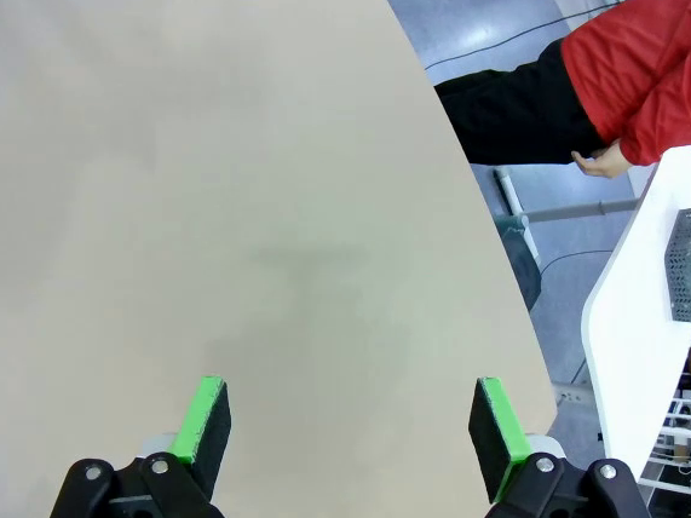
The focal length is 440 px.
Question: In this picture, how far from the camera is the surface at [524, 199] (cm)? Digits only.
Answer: 198.8

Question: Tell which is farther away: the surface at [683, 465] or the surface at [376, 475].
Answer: surface at [683, 465]

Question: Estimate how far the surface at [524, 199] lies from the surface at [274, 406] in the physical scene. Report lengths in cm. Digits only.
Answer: 194.7

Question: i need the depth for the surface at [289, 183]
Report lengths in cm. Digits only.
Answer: 33.9

